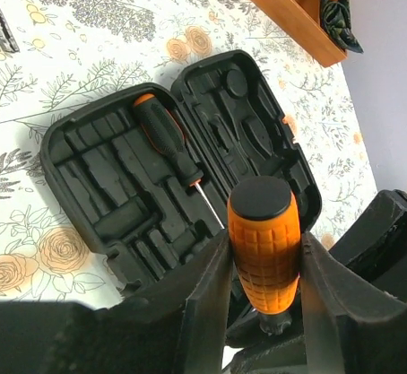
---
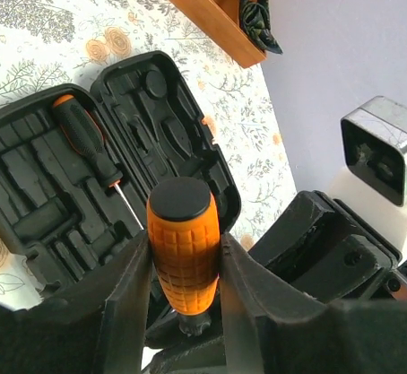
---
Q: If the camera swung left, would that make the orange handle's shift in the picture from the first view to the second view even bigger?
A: no
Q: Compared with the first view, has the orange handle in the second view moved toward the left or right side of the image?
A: left
